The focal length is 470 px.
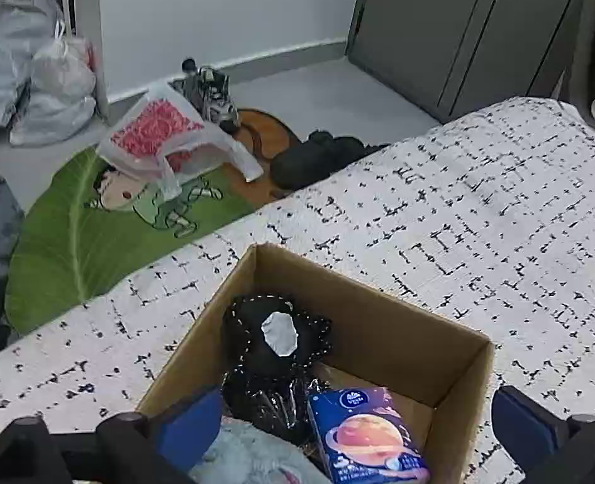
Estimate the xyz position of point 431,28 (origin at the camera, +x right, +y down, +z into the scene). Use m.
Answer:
(0.412, -0.702, 1.363)

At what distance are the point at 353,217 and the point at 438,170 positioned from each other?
5.33 inches

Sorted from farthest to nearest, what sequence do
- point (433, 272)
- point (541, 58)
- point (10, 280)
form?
point (541, 58)
point (10, 280)
point (433, 272)

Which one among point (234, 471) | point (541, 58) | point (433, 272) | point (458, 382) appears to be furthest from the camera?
point (541, 58)

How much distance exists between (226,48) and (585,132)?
3.593ft

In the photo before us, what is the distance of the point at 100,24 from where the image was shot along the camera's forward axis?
3.465ft

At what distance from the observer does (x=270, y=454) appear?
0.717ft

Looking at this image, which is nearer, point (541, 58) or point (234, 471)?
point (234, 471)

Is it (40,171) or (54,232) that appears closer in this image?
(54,232)

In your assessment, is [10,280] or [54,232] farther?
[54,232]

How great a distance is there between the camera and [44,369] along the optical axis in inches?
11.51

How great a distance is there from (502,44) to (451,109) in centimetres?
29.8

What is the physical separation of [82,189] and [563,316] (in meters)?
1.06

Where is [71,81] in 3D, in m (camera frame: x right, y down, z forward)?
(-0.619, -0.437, 1.112)

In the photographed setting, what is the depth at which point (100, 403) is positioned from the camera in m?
0.29

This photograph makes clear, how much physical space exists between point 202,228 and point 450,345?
81.9 cm

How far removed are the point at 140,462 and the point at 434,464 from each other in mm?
214

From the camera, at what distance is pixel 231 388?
28.4cm

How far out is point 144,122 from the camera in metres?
1.10

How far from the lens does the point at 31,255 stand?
0.92 m

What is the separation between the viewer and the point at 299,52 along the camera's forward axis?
5.071ft

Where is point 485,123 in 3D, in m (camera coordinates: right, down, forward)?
(0.249, -0.165, 0.582)

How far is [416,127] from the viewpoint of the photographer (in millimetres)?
1430
